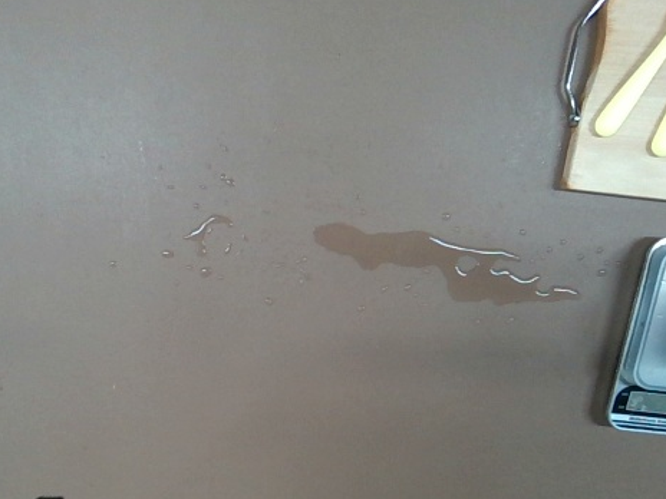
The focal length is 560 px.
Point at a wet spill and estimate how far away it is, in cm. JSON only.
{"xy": [470, 270], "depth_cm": 56.7}
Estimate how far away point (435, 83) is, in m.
0.525
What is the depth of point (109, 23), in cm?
51.9
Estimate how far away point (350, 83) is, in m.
0.527
